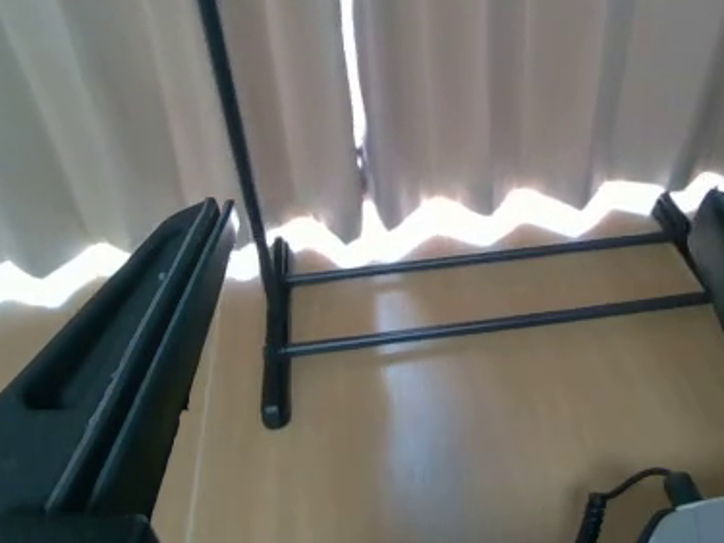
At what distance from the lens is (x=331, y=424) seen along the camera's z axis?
93.6 cm

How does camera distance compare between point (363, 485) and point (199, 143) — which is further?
point (199, 143)

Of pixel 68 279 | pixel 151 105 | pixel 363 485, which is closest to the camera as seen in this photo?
pixel 363 485

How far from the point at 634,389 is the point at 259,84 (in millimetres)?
748

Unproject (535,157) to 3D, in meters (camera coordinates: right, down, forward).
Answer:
(0.321, -0.213, 1.155)

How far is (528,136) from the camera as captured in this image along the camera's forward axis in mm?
1125

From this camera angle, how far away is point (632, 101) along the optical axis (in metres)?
1.096

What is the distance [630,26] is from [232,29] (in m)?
0.632

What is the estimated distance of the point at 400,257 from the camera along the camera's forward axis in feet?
3.859

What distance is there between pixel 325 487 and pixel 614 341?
495 millimetres

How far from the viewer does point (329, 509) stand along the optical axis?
2.754 ft

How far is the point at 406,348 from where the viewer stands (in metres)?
1.020

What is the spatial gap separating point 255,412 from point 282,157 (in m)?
0.444

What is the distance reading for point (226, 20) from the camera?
94.3 centimetres

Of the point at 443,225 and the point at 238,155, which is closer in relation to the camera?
the point at 238,155

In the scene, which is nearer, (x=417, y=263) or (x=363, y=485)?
(x=363, y=485)

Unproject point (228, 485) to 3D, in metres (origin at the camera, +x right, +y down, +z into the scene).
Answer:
(-0.176, 0.284, 0.880)

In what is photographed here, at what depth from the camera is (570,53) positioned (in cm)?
100.0

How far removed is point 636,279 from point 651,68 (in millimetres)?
365

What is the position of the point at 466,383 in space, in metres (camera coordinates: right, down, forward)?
(0.157, 0.166, 0.960)

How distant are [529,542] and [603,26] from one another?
0.750 metres

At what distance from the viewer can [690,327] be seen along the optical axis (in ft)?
3.234

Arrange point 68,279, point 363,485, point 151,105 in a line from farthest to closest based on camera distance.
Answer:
point 68,279 > point 151,105 > point 363,485
